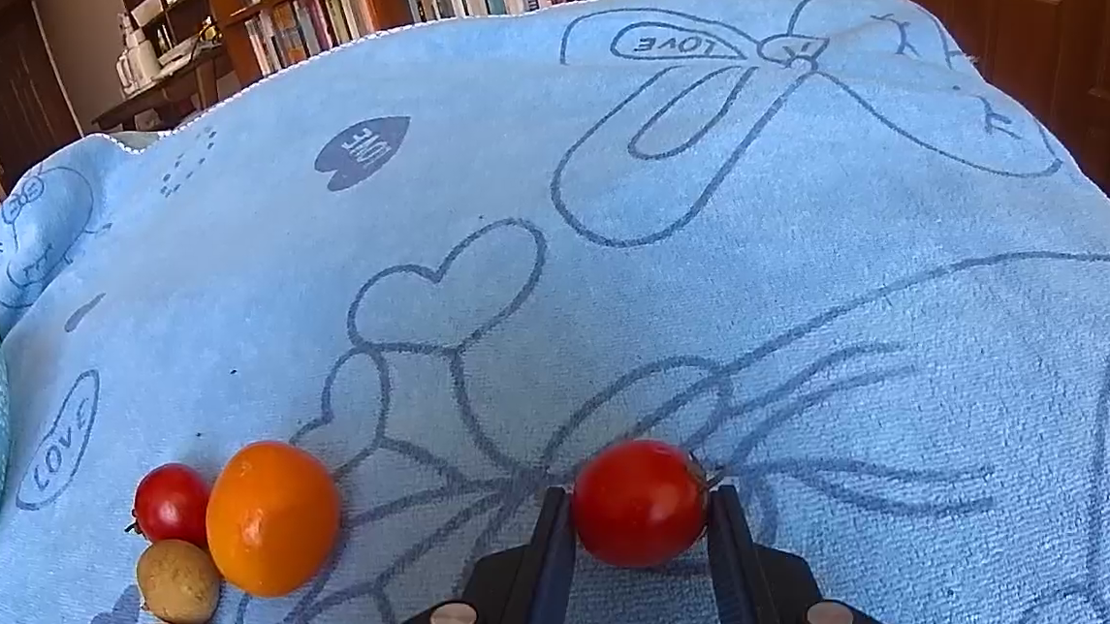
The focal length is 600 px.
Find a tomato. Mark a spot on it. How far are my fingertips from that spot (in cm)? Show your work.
Where the fingertips would meet: at (646, 516), depth ≈ 12.9 cm
Tomato: at (640, 504), depth ≈ 10.7 cm
Ahead = object depth - fingertip depth = 10.7 - 12.9 = -2.2 cm
Right of the fingertips ≈ -0.1 cm
Down from the fingertips ≈ -0.9 cm
Total distance = sqrt(ahead^2 + right^2 + down^2) = sqrt((-2.2)^2 + (-0.1)^2 + (-0.9)^2) = 2.4 cm
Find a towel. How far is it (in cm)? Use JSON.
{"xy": [841, 257], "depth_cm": 19.0}
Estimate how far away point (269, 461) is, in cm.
12.5
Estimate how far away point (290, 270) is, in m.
0.232
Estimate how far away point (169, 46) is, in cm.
160.2
